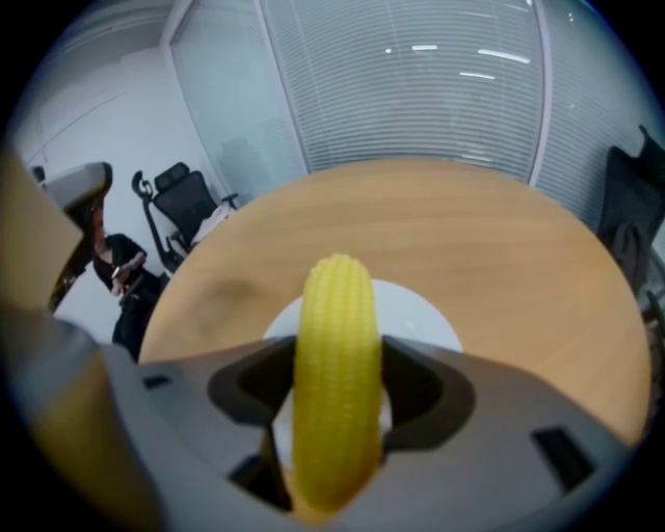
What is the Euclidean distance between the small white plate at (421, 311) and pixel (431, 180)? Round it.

36 cm

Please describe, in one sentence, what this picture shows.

A gripper holds a yellow corn cob above a white plate on a round wooden table, in a room with office chairs, a seated person and glass partitions with blinds.

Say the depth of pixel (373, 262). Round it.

17 cm

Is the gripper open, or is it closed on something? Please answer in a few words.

Closed on a corn cob

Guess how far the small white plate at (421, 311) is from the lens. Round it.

11 cm

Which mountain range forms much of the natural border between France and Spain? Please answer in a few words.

The Pyrenees

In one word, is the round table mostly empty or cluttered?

Empty

